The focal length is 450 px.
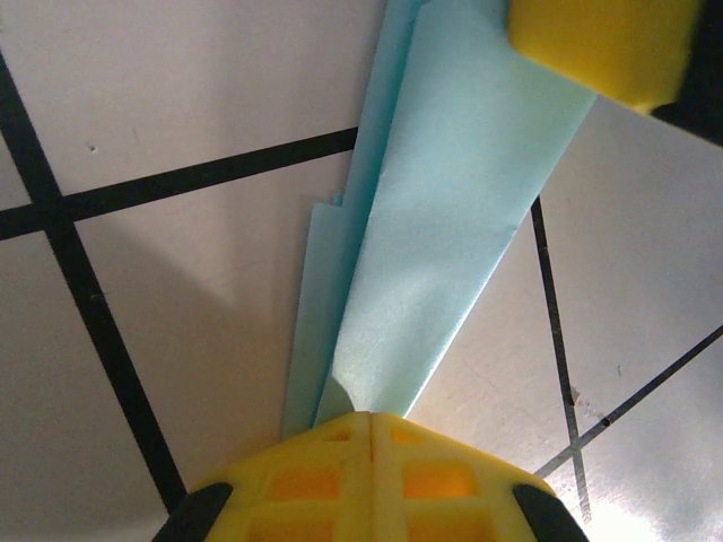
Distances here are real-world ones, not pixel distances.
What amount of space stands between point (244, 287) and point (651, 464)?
0.511 ft

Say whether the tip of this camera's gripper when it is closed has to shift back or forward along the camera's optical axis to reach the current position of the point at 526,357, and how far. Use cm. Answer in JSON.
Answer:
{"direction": "forward", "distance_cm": 2.4}

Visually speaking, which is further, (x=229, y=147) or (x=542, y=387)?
(x=542, y=387)

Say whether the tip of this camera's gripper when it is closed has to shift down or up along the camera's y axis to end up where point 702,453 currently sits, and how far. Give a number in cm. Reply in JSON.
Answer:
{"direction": "down", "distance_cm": 3.5}

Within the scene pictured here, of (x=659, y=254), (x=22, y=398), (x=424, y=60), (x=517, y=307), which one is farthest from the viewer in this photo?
(x=659, y=254)

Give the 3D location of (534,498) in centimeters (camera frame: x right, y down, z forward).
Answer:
(2.4, 3.0, 6.0)

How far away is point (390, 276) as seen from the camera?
0.306ft

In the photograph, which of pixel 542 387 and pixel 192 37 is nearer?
pixel 192 37

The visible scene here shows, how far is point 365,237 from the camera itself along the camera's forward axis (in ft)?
0.30

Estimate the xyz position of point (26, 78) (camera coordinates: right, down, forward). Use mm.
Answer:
(-47, -28, 63)

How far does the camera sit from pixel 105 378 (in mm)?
71

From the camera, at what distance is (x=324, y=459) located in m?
0.07

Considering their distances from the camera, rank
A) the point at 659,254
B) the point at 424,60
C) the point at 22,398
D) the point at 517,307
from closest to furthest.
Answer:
1. the point at 22,398
2. the point at 424,60
3. the point at 517,307
4. the point at 659,254

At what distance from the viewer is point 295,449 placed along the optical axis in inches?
2.91

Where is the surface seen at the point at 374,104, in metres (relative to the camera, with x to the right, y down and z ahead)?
(0.003, -0.034, 0.089)

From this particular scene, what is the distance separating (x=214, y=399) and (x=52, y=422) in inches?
0.96

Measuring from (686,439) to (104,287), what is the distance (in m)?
0.20

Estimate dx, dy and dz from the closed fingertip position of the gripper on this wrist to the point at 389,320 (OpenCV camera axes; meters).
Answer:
(0.005, -0.024, 0.001)

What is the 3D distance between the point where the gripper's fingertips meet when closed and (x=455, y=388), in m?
0.03

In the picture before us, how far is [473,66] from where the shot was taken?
91mm

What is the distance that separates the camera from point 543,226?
0.12m

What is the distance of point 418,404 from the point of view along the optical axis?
10.2cm

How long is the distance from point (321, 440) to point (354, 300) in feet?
0.09

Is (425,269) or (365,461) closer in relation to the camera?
(365,461)

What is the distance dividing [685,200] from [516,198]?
0.281 ft

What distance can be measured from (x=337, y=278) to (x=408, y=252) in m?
0.02

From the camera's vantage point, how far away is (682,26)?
0.06 meters
